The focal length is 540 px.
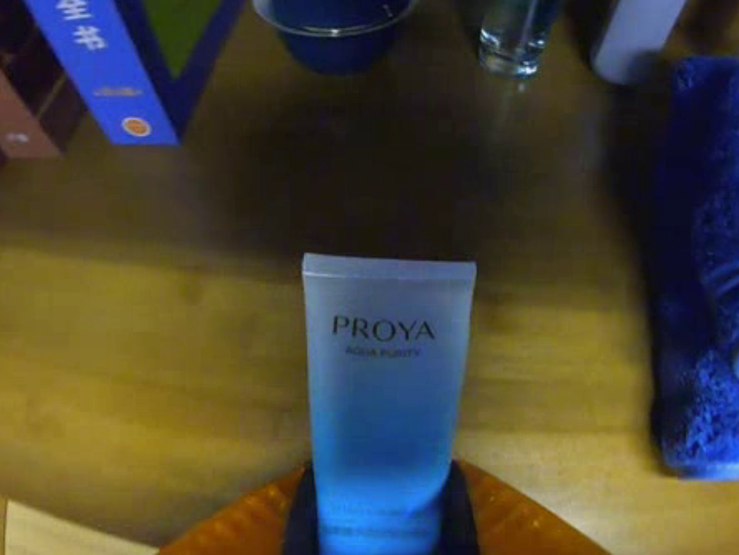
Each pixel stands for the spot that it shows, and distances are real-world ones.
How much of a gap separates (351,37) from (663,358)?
0.193m

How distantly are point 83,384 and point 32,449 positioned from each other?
3.8 centimetres

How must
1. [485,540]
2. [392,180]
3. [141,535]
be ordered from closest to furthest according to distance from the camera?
[485,540] → [141,535] → [392,180]

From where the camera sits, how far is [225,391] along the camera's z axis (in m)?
0.184

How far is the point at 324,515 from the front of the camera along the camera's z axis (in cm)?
12.2

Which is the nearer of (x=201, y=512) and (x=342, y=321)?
(x=342, y=321)

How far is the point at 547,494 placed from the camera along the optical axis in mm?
167

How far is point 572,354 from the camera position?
18.9cm

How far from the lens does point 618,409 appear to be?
0.585ft

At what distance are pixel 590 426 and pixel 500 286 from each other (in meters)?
0.069

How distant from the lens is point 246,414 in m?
0.181

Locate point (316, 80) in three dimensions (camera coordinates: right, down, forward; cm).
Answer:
(-2.7, -11.0, 25.1)

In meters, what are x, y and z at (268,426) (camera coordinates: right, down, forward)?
(-0.035, 0.059, 0.179)

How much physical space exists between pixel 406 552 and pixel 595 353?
113 millimetres

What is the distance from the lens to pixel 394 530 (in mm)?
118

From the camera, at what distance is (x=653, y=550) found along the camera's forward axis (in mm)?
154

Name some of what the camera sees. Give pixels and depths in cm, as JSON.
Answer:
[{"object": "countertop", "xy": [107, 341], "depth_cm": 19.2}]

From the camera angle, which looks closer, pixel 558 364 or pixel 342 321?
pixel 342 321
